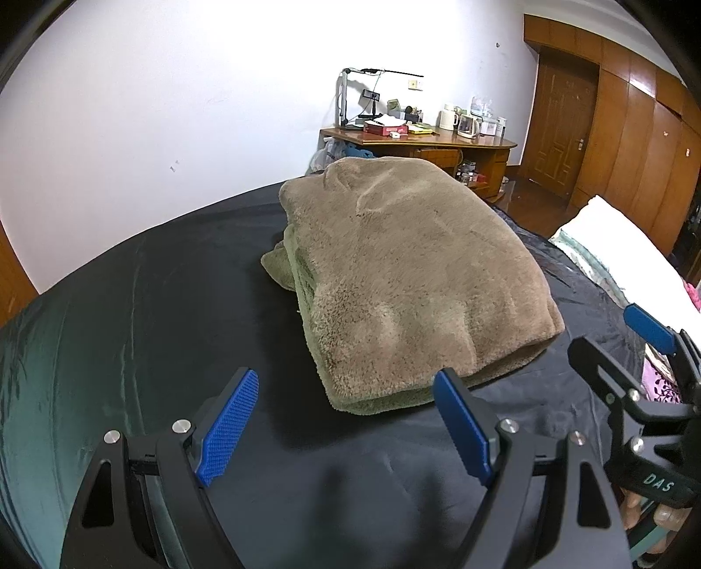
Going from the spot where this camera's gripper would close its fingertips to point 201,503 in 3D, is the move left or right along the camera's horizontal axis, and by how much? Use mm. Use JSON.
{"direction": "left", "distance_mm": 36}

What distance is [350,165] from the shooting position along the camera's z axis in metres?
0.26

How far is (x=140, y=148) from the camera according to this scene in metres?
0.92

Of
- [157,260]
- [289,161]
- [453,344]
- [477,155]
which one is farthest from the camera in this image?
[477,155]

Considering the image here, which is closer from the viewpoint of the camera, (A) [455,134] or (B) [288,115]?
(B) [288,115]

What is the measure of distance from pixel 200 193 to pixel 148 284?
1270 millimetres

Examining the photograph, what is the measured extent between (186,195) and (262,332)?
142.5cm

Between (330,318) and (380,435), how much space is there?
9.4cm

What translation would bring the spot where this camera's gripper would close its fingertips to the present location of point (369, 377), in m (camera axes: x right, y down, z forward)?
(0.011, 0.008, 0.009)

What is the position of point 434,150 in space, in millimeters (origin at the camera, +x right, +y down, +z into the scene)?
(497, -846, 1373)

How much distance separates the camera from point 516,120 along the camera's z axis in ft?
7.70

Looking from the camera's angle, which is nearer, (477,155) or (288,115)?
(288,115)

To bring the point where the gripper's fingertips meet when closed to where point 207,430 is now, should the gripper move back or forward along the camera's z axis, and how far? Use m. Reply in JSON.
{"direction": "back", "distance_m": 0.059}

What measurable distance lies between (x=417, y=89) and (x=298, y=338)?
2.12 metres

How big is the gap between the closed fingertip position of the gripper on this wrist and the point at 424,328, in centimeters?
5.5

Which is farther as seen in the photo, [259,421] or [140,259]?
[140,259]

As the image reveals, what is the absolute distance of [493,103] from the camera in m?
2.00

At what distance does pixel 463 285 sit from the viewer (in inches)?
6.93

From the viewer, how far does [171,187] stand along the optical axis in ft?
3.78

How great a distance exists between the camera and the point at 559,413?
17.0 cm

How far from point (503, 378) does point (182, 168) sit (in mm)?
1572

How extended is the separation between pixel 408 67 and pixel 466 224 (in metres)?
1.98

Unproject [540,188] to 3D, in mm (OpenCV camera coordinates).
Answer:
(2493, -1388, 2686)

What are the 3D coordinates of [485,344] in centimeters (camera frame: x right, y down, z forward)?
(9.2, 3.3, 16.5)

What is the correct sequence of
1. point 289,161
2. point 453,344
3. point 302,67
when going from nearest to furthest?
point 453,344 < point 302,67 < point 289,161

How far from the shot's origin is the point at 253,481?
0.14m

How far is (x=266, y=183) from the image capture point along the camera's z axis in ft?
4.85
